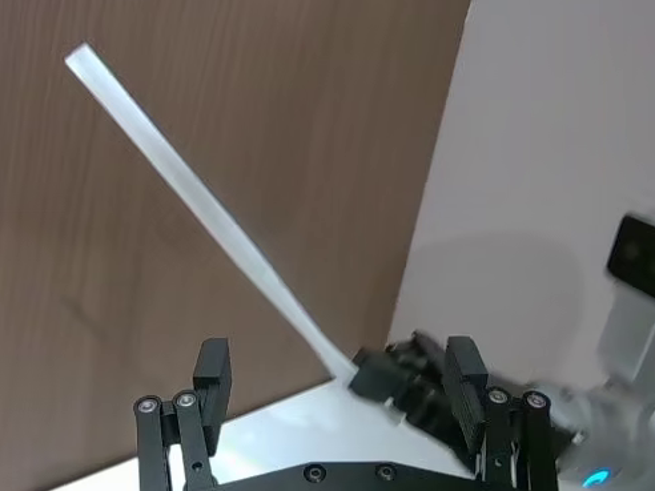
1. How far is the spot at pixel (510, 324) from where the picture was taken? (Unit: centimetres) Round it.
approx. 64cm
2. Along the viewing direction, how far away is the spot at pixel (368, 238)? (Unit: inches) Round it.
approx. 26in
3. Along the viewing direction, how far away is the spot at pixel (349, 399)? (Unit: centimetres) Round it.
approx. 60cm
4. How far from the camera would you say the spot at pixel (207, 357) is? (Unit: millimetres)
approx. 165mm
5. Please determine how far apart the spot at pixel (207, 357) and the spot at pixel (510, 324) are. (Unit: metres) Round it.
approx. 0.55m
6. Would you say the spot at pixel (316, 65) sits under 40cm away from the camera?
no
